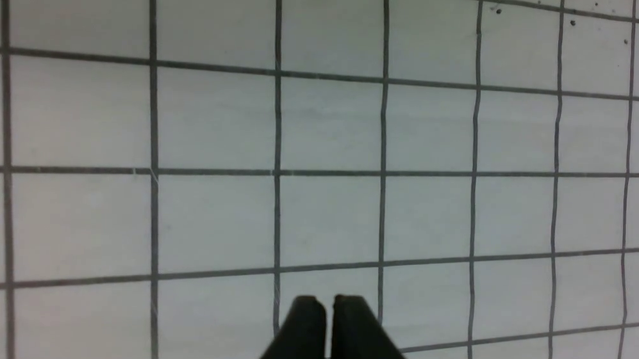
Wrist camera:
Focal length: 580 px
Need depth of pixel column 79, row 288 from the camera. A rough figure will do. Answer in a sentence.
That's 21 centimeters.
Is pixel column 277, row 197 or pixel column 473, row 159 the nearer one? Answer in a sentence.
It's pixel column 277, row 197.
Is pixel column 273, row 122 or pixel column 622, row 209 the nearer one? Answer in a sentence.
That would be pixel column 273, row 122.
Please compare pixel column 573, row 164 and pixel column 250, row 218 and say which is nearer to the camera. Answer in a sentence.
That would be pixel column 250, row 218.
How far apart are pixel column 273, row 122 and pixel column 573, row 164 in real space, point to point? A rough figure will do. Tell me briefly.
Best guess: 16 centimeters.
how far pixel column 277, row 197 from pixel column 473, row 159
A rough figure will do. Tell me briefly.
approx 10 centimeters
